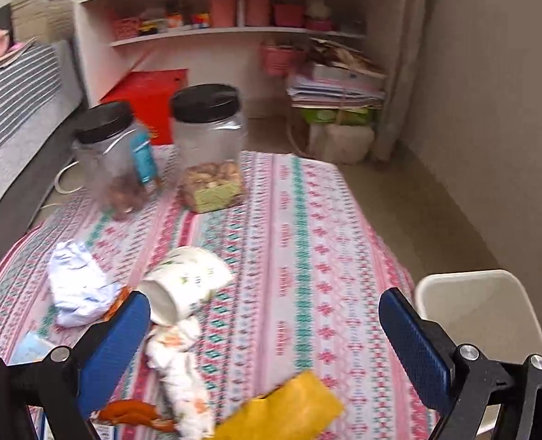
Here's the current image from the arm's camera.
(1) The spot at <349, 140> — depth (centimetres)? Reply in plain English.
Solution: Relative to the camera, the spot at <349, 140> sits at a depth of 92.2 centimetres.
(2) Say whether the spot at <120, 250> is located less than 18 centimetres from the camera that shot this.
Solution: No
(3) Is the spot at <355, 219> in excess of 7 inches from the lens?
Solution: Yes
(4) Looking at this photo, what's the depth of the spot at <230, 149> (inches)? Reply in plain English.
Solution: In this image, the depth of the spot at <230, 149> is roughly 14.3 inches.
